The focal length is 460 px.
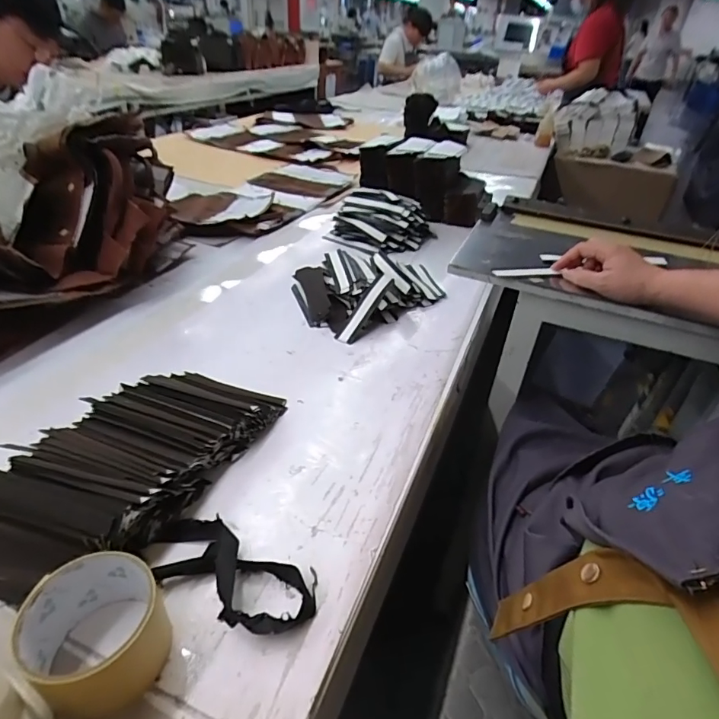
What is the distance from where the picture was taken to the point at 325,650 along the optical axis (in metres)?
0.346

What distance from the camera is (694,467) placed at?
0.819ft

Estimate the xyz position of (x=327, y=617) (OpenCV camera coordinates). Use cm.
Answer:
(-2.5, 20.4, 36.5)

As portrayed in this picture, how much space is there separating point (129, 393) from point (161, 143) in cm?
126.7

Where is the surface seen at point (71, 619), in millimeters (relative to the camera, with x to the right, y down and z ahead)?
(-216, 195, 347)

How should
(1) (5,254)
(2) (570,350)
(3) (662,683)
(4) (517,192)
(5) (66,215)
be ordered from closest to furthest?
(3) (662,683) < (1) (5,254) < (5) (66,215) < (2) (570,350) < (4) (517,192)

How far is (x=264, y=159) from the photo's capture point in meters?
1.506

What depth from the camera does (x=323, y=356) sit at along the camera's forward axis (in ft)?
2.138

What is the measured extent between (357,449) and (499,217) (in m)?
0.484

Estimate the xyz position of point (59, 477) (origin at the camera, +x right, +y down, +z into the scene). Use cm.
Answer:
(-26.1, 10.3, 40.3)

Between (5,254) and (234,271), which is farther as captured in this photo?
(234,271)

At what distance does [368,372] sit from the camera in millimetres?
618

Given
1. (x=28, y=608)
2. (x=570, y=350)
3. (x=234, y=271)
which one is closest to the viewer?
(x=28, y=608)

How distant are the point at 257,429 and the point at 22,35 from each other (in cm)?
104.2

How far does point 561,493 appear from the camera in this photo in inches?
17.03

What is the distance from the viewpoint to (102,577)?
345mm

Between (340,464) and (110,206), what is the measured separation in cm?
52.2

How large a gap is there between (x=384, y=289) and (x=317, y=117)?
1494mm

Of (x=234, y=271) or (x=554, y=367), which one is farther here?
(x=554, y=367)

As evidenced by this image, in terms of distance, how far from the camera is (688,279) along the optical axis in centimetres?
48.0

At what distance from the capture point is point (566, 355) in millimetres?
1016

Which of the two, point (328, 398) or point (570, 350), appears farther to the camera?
point (570, 350)

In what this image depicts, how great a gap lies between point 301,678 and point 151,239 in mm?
642
